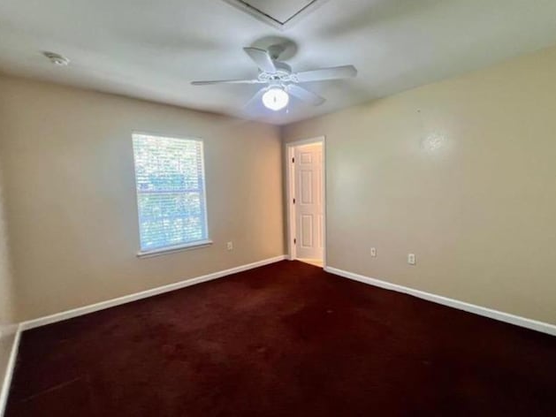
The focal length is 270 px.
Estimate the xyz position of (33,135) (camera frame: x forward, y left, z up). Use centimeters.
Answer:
(252, 230, 69)

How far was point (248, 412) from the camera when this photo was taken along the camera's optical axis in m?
1.57

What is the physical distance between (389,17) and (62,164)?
3120mm

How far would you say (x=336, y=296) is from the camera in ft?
10.4

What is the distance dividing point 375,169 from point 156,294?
3183 millimetres

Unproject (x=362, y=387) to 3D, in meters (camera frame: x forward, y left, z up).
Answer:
(1.74, -0.55, -1.17)

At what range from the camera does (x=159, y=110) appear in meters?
3.28

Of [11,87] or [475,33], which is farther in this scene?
[11,87]

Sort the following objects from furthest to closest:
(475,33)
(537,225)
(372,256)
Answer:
(372,256) > (537,225) > (475,33)

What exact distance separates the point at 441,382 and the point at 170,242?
3102mm

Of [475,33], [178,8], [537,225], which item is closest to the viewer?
[178,8]

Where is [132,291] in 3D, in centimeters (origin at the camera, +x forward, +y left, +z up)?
(317, 173, -99)

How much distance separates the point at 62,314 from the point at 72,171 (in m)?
1.45

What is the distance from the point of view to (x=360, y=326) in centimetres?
249

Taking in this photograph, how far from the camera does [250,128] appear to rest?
4190 mm

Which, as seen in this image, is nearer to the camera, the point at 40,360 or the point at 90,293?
the point at 40,360

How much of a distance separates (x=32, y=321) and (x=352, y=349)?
299 centimetres

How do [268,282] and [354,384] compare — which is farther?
[268,282]

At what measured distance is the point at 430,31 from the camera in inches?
72.9

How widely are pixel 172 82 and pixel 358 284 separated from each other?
3239 millimetres

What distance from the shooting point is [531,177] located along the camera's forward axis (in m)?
2.27

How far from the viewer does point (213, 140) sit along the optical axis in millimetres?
3780

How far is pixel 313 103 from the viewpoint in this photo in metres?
2.52
